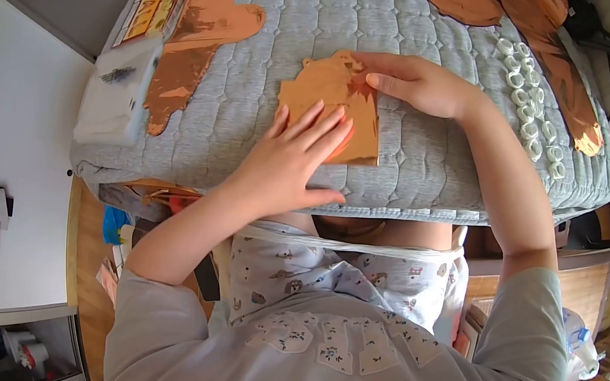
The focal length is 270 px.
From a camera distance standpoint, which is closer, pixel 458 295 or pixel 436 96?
pixel 436 96

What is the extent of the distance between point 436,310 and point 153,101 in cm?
68.6

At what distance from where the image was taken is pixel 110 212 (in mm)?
1034

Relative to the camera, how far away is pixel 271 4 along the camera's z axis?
39.0 centimetres

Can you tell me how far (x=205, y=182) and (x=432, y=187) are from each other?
324 mm

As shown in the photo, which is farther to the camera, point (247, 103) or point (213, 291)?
point (213, 291)

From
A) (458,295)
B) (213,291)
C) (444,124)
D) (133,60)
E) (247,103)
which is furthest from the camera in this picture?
(213,291)

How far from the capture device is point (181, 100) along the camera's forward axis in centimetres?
38.1

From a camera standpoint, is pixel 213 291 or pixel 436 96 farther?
pixel 213 291

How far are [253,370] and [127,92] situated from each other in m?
0.486

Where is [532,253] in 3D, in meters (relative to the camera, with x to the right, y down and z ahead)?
(0.305, 0.090, 0.253)

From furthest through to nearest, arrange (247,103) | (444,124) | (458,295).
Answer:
(458,295), (247,103), (444,124)

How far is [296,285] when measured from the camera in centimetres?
50.6

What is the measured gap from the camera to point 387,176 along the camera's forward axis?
0.326 m

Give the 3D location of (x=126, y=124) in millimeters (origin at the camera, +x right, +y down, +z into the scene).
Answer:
(-313, -112, 381)

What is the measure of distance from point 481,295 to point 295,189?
636 millimetres

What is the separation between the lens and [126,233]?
0.734m

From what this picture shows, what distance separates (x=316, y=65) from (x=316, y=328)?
367 mm

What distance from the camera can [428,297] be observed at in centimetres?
46.5

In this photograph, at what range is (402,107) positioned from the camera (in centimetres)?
33.1

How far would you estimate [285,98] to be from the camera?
0.352 metres

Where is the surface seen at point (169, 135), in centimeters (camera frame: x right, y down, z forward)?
(-21.4, -8.4, 37.7)

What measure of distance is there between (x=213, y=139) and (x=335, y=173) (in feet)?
0.591
